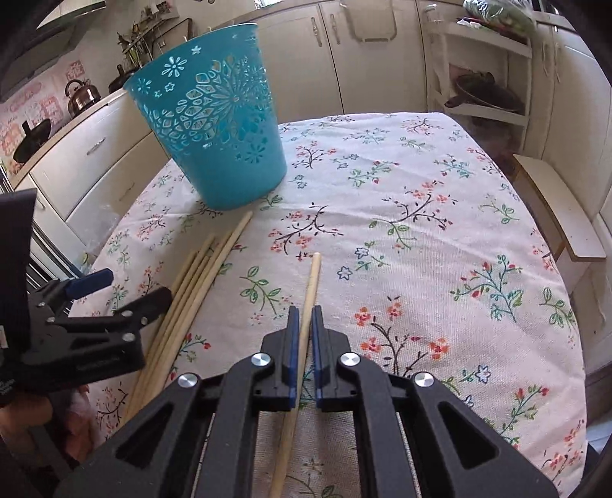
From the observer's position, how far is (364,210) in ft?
0.568

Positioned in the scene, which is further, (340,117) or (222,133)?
(340,117)

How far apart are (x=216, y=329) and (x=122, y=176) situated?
51.93 inches

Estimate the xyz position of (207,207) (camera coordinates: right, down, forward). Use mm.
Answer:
(-106, -53, 232)

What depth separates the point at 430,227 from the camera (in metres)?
0.147

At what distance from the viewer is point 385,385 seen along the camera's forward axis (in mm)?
61

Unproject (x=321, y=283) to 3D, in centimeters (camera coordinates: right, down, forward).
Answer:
(0.8, 1.6, 14.3)

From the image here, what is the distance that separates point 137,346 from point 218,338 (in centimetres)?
5.3

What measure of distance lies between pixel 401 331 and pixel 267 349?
0.069m

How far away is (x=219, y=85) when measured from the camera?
0.125 m

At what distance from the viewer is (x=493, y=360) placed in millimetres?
82

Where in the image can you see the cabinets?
(383, 50)

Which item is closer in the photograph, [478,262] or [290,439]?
[290,439]

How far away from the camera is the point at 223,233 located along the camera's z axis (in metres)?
0.196

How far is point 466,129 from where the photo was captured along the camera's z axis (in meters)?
0.573

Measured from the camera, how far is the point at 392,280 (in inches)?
5.13

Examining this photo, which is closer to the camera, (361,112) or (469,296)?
(469,296)

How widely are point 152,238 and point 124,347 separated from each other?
0.174m
